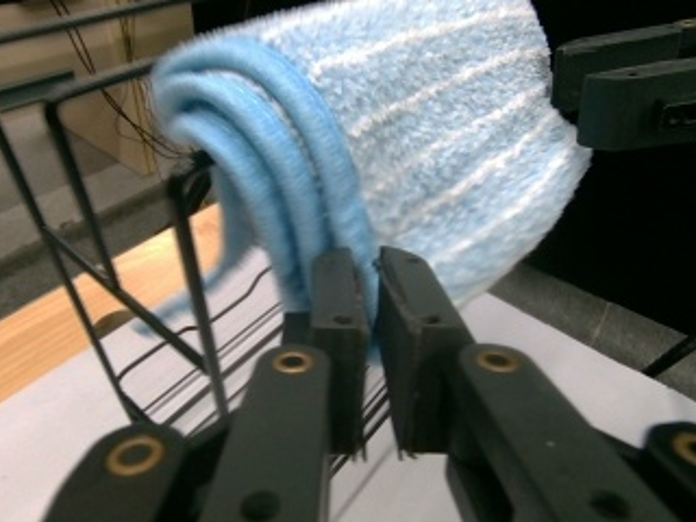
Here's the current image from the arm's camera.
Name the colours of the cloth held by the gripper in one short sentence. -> The cloth is light blue with white stripes.
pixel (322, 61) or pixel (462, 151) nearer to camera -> pixel (322, 61)
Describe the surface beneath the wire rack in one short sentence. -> The rack is on a flat white surface with a strip of light wood beside it.
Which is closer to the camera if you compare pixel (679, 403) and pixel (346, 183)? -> pixel (346, 183)
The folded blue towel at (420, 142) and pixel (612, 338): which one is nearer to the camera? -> folded blue towel at (420, 142)
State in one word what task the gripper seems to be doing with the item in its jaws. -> Hanging
